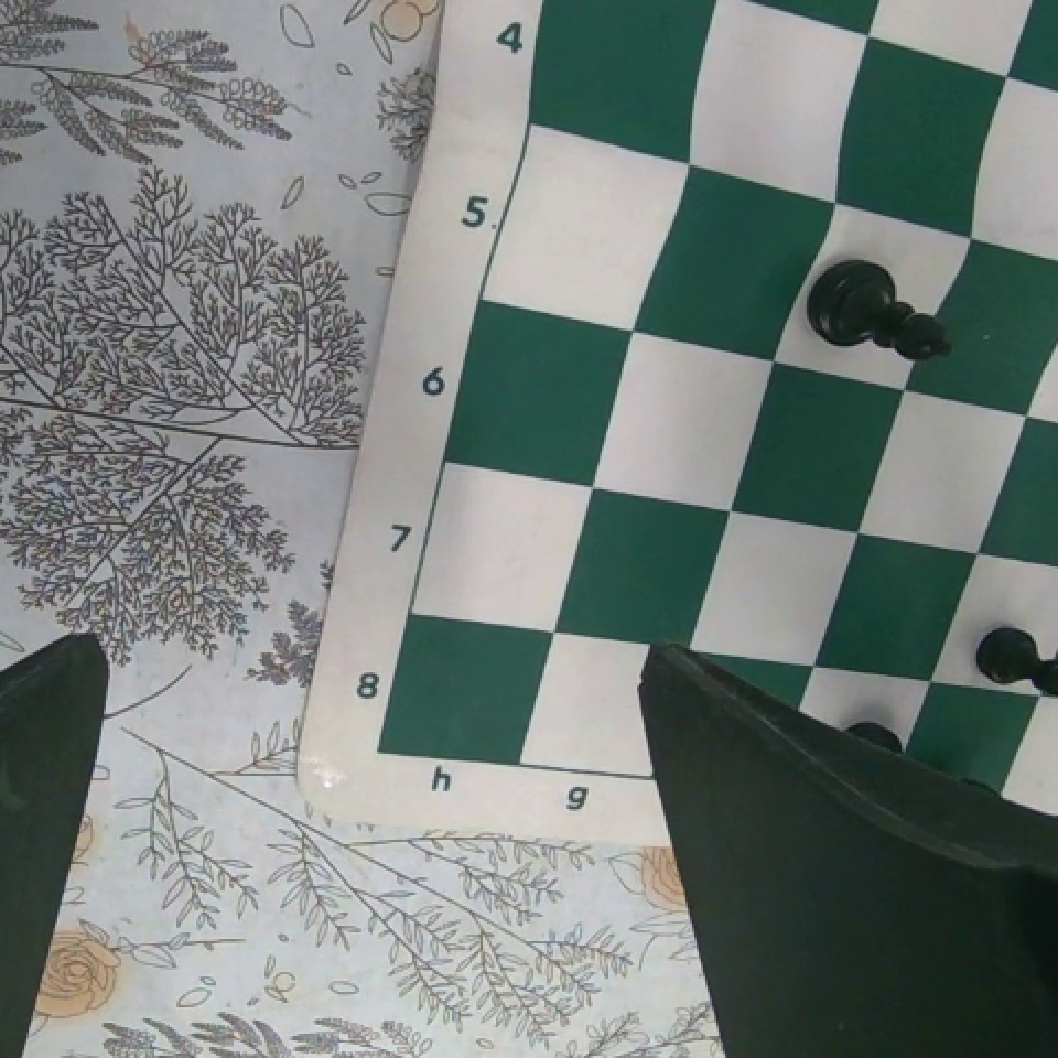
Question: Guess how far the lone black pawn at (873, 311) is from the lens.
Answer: 8.3 in.

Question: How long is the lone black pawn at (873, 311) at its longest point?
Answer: 1.2 in.

